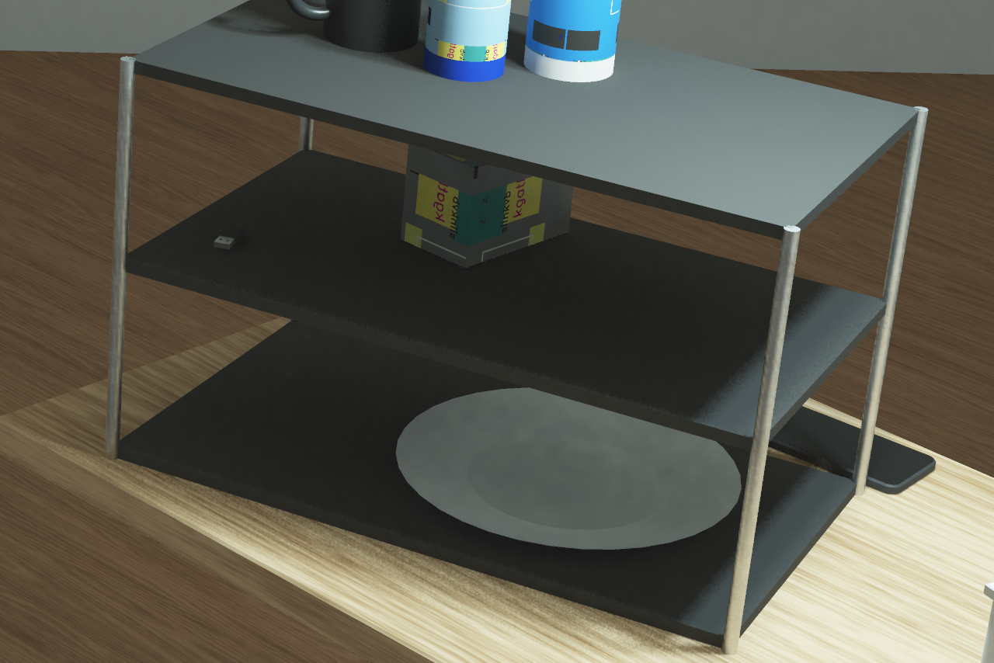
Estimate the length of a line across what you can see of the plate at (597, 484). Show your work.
True size ≈ 25.1 cm
Endpoints: (404, 429), (719, 519)
Size in the image = √((719 - 404)² + (519 - 429)²) = 328 px
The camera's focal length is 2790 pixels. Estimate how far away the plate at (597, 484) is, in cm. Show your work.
Distance = focal length × true size / size in the image = 2790 × 25.1 / 328 = 213.5 cm
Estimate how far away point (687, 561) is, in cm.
198.0
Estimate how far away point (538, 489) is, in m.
2.050
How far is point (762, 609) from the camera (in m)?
1.946
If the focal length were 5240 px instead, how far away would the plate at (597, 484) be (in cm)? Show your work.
Distance = focal length × true size / size in the image = 5240 × 25.1 / 328 = 401.0 cm
